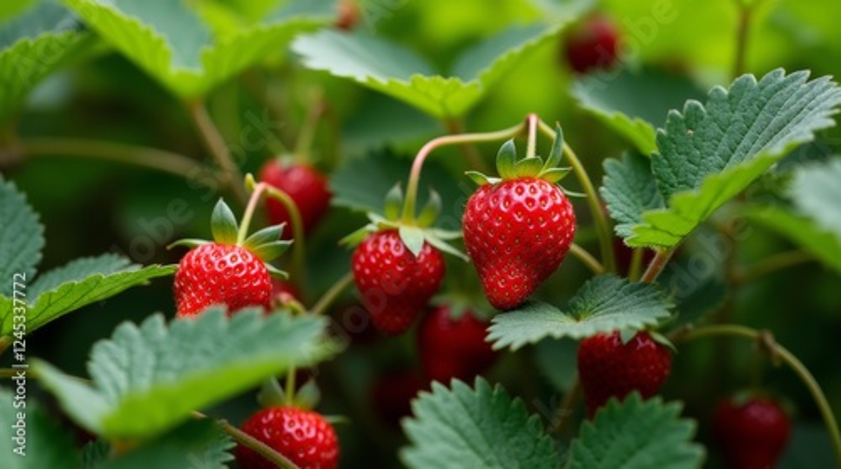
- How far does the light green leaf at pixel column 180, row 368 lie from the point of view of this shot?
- Approximately 13.0 inches
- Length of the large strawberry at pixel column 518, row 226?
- Approximately 1.8 inches
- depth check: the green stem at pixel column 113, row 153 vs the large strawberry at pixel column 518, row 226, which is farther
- The green stem
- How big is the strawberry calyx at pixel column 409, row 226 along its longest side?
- Approximately 1.2 inches
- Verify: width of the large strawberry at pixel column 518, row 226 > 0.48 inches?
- Yes
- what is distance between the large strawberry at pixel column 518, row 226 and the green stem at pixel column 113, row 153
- Approximately 7.6 inches
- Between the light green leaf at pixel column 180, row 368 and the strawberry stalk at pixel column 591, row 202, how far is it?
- Approximately 4.8 inches
